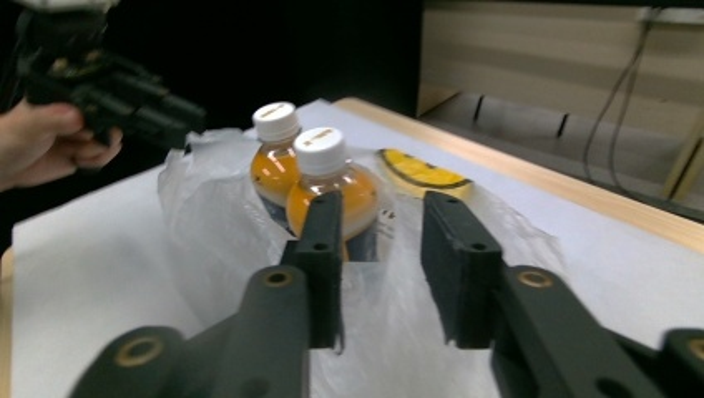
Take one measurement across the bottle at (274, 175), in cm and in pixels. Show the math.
Real size ~ 8.4 cm
Edge pixels: (273, 217), (277, 103)
Size in the image = sqrt((277 - 273)**2 + (217 - 103)**2) = 114 px
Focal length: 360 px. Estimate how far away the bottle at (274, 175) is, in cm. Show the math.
Depth = focal length * real size / size in the image = 360 * 8.4 / 114 = 26.5 cm
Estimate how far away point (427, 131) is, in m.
0.571
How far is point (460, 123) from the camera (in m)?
2.036
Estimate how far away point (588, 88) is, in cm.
128.9
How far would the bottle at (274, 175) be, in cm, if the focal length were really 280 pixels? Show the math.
Depth = focal length * real size / size in the image = 280 * 8.4 / 114 = 20.6 cm
